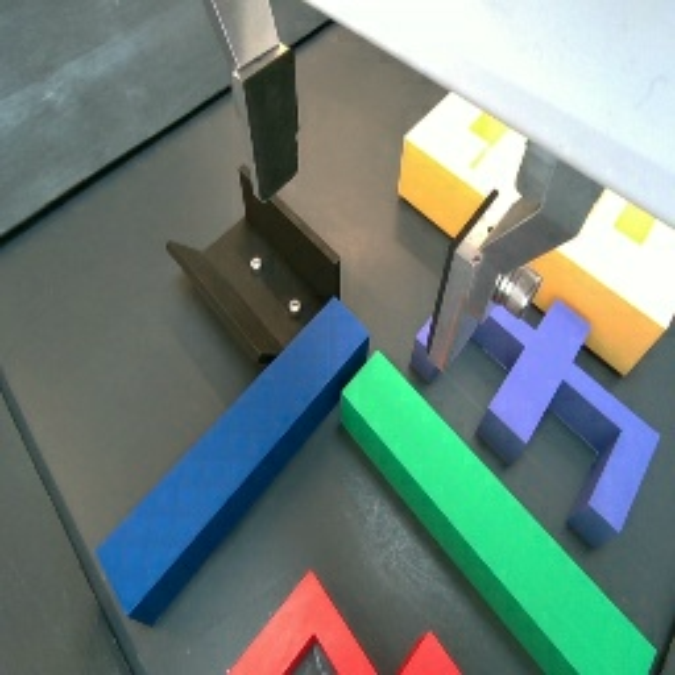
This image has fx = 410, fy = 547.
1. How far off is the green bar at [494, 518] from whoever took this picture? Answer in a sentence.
The scene depth at the green bar at [494, 518] is 24.4 centimetres.
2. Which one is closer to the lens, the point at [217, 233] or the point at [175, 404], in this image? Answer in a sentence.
Of the point at [217, 233] and the point at [175, 404], the camera is closer to the point at [175, 404].
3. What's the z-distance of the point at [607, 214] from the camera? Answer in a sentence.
The point at [607, 214] sits 32.9 centimetres from the camera.
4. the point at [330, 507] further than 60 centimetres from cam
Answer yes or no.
no
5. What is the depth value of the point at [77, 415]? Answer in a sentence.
Seen from the camera, the point at [77, 415] lies at a depth of 31.3 centimetres.
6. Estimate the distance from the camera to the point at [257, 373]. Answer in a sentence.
The z-distance from the camera to the point at [257, 373] is 32.9 centimetres.
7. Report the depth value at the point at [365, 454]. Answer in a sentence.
The distance from the camera to the point at [365, 454] comes out to 29.9 centimetres.
